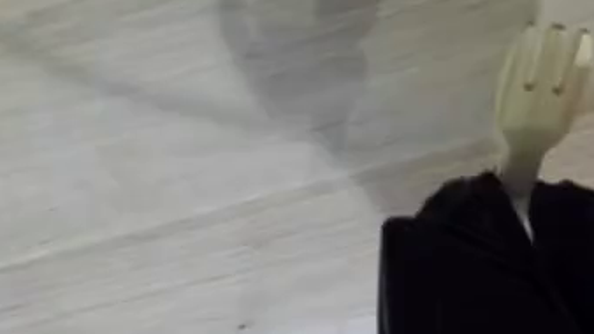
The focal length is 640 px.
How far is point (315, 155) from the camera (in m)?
0.29
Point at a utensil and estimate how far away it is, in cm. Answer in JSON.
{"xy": [542, 90], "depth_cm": 18.9}
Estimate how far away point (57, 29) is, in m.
0.24
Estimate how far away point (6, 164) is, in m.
0.27
